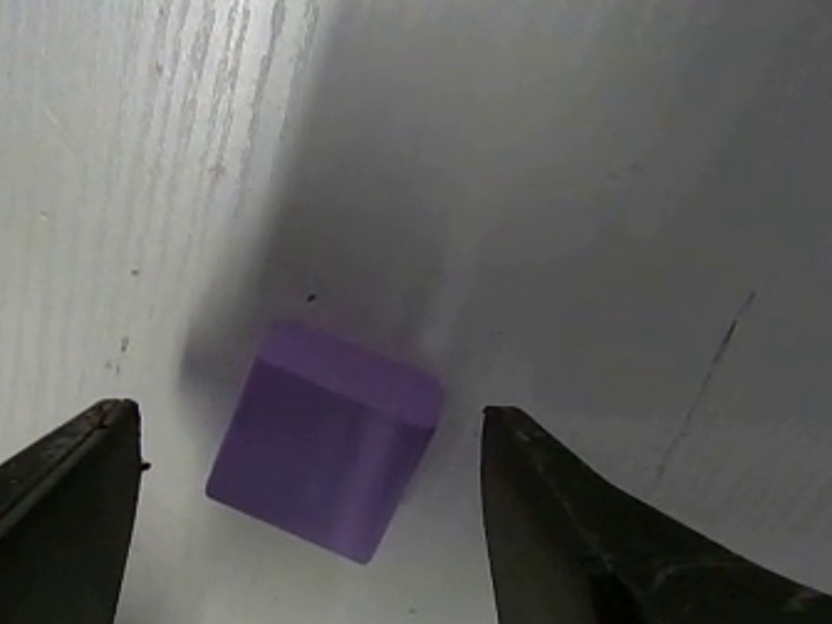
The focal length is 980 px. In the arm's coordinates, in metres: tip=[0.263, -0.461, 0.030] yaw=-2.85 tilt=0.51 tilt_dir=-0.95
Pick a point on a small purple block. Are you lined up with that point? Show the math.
Small purple block: at (323, 439)
Where the gripper would land: (305, 425)
Error right in the image ≈ 0.003 m
Error up in the image ≈ -0.001 m
Image right, in the arm's axes = (cos(yaw), sin(yaw)) = (cos(-2.85), sin(-2.85)) = (-0.958, -0.287)
Image up, in the arm's axes = (-sin(yaw), cos(yaw)) = (0.287, -0.958)
Move = error right * image right + error up * image up = 0.003 * (-0.958, -0.287) + (-0.001) * (0.287, -0.958) = (-0.003, 0.000) m
Goal = tip + move = (0.263, -0.461) + (-0.003, 0.000) = (0.260, -0.461) m
Length of the move = sqrt((-0.003)^2 + 0.000^2) = 0.003 m
Lined up (within 0.02 m)? 0.003 < 0.02, so yes
